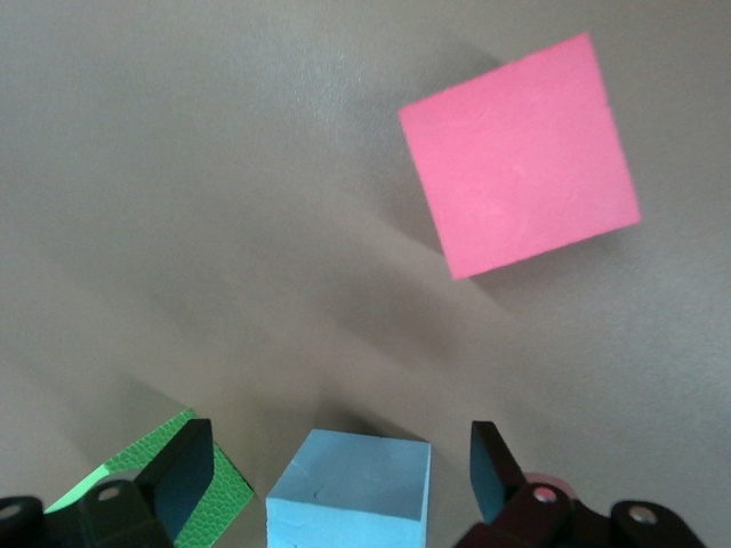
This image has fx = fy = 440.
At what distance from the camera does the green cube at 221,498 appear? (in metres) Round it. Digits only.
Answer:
0.22
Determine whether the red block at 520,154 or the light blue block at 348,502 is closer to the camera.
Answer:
red block
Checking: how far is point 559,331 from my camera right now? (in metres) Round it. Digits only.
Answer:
0.20
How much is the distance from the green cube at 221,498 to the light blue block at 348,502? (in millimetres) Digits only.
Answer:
86
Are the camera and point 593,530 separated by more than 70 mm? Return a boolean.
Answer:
True
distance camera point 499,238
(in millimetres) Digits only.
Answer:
143
